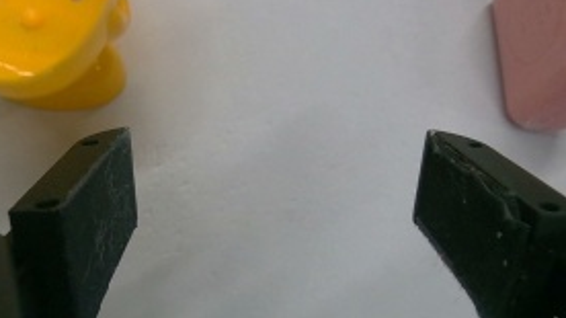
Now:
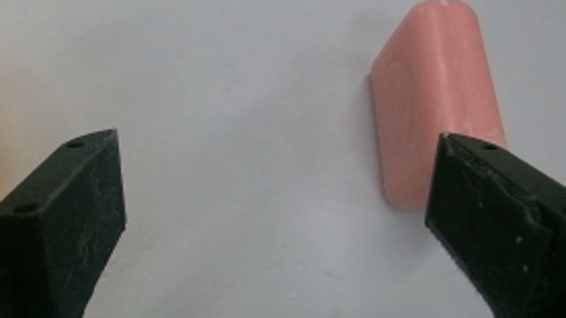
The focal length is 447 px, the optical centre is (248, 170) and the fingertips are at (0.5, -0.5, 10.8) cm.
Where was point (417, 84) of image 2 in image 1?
out of view
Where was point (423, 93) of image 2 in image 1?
out of view
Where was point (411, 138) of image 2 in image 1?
[555, 40]
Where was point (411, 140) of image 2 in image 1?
[554, 43]
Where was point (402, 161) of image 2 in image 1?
[537, 67]
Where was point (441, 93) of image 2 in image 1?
out of view
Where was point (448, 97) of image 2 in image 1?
out of view
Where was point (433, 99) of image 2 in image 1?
out of view
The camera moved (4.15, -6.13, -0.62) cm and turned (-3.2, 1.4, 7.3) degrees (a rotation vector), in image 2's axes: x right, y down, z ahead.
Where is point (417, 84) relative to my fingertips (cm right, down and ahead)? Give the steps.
In image 1: out of view, so can't triangulate
Depth: about 17.2 cm
Right of the camera = (x - centre x) * depth / focal length = (417 - 248) * 17.2 / 447 = 6.5 cm
Down from the camera = (y - centre y) * depth / focal length = (84 - 170) * 17.2 / 447 = -3.3 cm
Offset = (right, down, depth) - fingertips = (6.5, -3.3, 17.2) - (0.5, -0.5, 10.8) = (6.0, -2.8, 6.4) cm
Between the fingers? no
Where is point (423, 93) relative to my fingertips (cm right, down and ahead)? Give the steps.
In image 1: out of view, so can't triangulate
Depth: about 16.8 cm
Right of the camera = (x - centre x) * depth / focal length = (423 - 248) * 16.8 / 447 = 6.6 cm
Down from the camera = (y - centre y) * depth / focal length = (93 - 170) * 16.8 / 447 = -2.9 cm
Offset = (right, down, depth) - fingertips = (6.6, -2.9, 16.8) - (0.5, -0.5, 10.8) = (6.1, -2.4, 6.0) cm
Between the fingers? no
